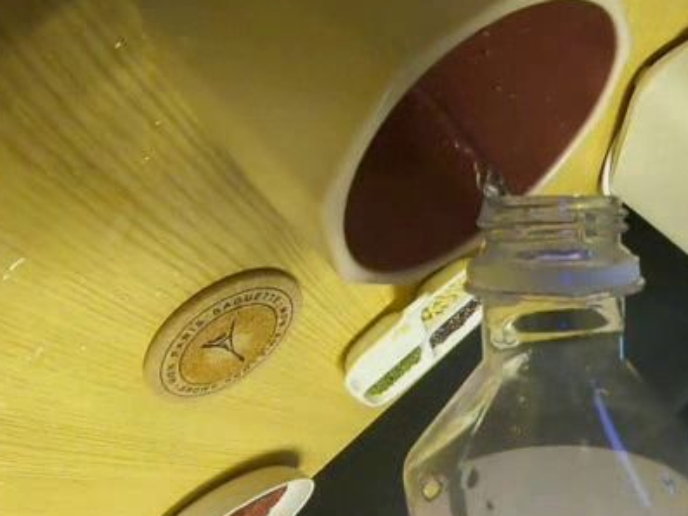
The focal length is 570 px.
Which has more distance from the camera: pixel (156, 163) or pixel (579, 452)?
pixel (156, 163)
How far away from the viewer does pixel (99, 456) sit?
approx. 26.5 cm
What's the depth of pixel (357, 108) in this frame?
approx. 7.4 cm
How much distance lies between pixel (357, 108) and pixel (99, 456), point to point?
approx. 27.0 cm
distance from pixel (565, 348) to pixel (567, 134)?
approx. 6.6 cm
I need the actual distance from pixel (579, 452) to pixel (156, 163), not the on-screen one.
approx. 17.0 cm
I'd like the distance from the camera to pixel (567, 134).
approx. 12.5 cm
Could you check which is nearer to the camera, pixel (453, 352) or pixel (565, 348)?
pixel (565, 348)
